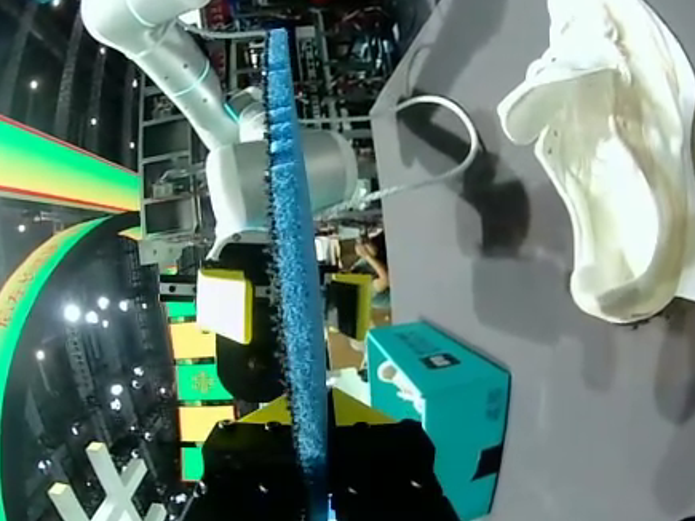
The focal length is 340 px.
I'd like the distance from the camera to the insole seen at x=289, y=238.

0.07 metres.

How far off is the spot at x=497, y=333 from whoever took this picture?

0.46 metres.

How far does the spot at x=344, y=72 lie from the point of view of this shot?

2.37 metres.

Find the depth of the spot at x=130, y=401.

4.71 metres.

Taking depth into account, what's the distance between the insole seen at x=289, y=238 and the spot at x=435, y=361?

0.51 metres.

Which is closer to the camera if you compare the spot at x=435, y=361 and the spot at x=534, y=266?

The spot at x=534, y=266.

